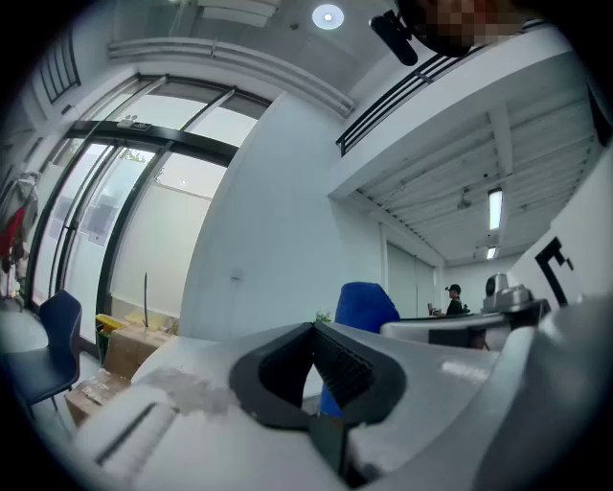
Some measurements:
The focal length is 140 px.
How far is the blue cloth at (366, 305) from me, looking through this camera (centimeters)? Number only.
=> 13.7
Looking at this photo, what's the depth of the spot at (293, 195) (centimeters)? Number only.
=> 145.5
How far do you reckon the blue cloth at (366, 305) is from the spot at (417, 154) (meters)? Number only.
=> 1.857
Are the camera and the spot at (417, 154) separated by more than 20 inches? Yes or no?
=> yes
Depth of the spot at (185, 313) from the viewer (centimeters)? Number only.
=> 76.7
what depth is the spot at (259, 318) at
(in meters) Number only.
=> 1.043
